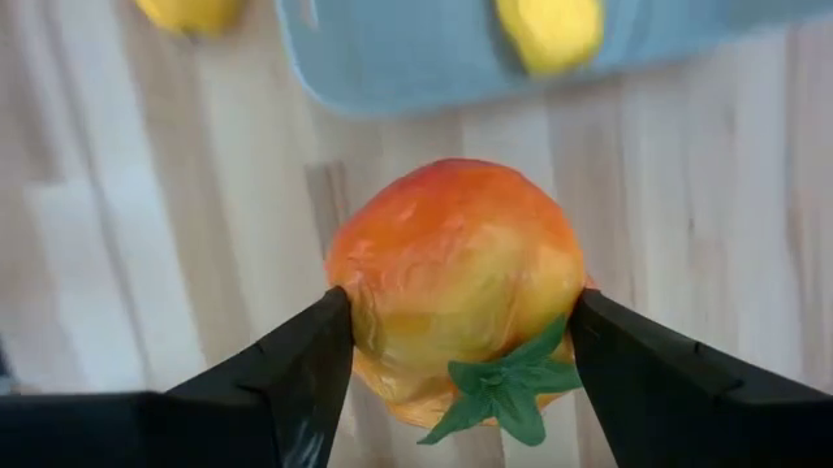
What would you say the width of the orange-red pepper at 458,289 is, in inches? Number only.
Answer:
2.1
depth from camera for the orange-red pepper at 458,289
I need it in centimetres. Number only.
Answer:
9.5
